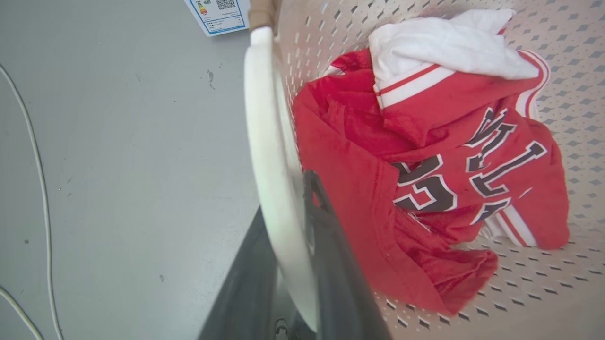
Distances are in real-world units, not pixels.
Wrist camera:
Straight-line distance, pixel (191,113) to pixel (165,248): 17.9 cm.
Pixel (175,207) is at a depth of 29.6 cm.
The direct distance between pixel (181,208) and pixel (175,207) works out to 0.8 cm.
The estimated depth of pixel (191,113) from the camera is 29.8 cm.
